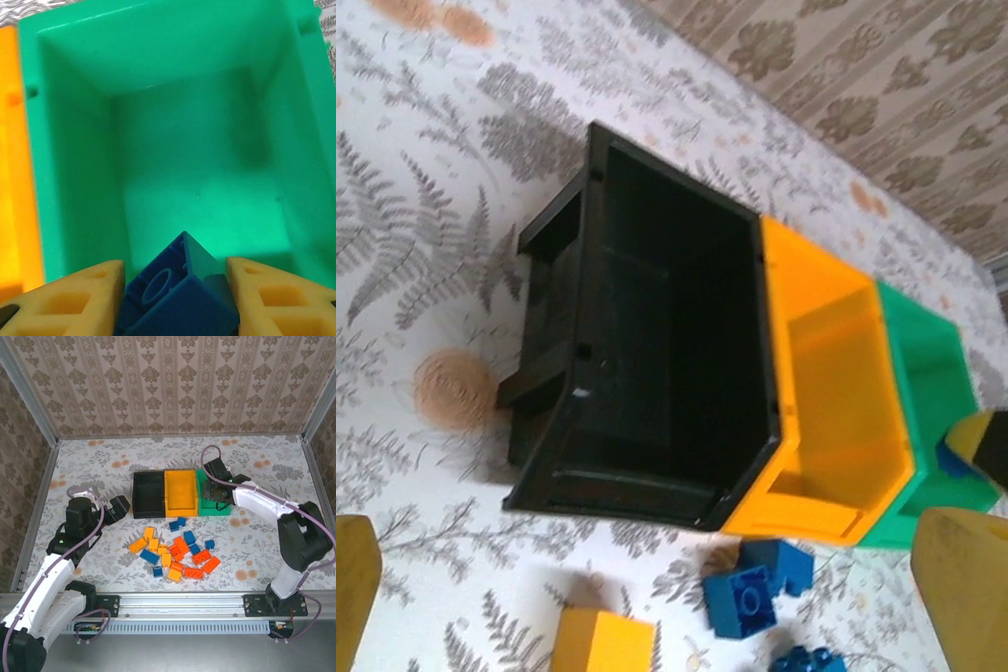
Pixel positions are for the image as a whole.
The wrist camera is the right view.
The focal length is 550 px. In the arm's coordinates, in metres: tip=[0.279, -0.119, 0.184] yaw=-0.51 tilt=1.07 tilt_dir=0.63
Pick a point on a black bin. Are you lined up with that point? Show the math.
Black bin: pixel (658, 322)
Going straight down, the gripper lands at: (383, 580)
Error right in the image ~ 0.138 m
Error up in the image ~ 0.156 m
Image right, in the arm's axes = (cos(yaw), sin(yaw)) = (cos(-0.51), sin(-0.51)) = (0.873, -0.488)
Image up, in the arm's axes = (-sin(yaw), cos(yaw)) = (0.488, 0.873)
Move = error right * image right + error up * image up = 0.138 * (0.873, -0.488) + 0.156 * (0.488, 0.873) = (0.197, 0.069) m
Goal = tip + move = (0.279, -0.119) + (0.197, 0.069) = (0.476, -0.050) m
Distance to move = sqrt(0.197**2 + 0.069**2) = 0.209 m
Lined up (within 0.02 m)? 0.209 >= 0.02, so no
